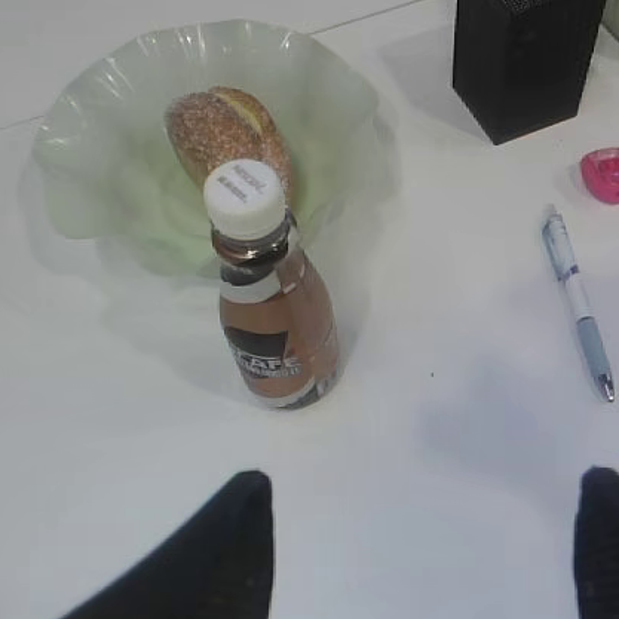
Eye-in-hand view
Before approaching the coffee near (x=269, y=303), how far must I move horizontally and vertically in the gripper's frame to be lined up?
left: 70 millimeters, down: 39 millimeters
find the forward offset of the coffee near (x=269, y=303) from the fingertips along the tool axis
~221 millimeters
